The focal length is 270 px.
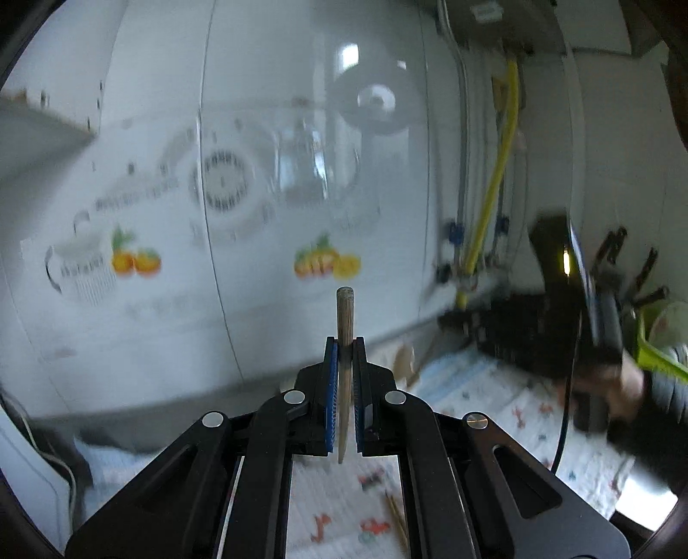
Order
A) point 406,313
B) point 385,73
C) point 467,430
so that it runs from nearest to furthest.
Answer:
point 467,430 < point 385,73 < point 406,313

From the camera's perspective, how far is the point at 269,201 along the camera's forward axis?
285mm

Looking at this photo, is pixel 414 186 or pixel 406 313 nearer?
pixel 414 186

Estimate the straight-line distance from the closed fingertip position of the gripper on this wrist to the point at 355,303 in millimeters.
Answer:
269

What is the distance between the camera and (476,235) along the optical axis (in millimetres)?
469

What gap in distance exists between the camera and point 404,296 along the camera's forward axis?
44.8 centimetres

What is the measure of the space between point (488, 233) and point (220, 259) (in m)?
0.489

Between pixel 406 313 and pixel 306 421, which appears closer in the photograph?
pixel 306 421

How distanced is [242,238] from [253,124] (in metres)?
0.131

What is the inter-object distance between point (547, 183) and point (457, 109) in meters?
0.281

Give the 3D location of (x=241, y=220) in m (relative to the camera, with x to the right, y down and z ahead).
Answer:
(-0.118, -0.065, 0.276)

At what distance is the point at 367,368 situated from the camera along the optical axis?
0.315 feet

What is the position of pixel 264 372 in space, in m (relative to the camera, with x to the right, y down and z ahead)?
(-0.120, 0.137, 0.356)

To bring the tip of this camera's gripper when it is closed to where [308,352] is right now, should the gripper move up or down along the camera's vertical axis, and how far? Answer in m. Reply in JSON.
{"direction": "down", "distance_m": 0.077}

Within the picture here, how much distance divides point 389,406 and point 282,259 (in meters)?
0.267

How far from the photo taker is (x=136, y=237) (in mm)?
217

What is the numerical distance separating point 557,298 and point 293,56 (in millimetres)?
356

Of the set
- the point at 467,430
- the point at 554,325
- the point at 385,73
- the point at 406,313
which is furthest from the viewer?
the point at 406,313

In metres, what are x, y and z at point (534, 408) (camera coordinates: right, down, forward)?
(0.361, 0.251, 0.368)

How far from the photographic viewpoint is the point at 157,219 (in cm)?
22.5

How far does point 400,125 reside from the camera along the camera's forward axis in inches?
13.20

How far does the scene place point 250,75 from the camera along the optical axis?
0.218 meters

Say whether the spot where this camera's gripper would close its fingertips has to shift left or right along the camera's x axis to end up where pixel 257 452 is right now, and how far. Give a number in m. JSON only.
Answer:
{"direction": "left", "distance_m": 0.023}

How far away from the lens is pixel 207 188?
24.4 centimetres

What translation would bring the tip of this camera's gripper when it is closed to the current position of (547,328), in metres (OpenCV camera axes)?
(0.138, 0.000, 0.011)

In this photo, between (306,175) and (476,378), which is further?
(476,378)

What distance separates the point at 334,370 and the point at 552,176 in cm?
63.0
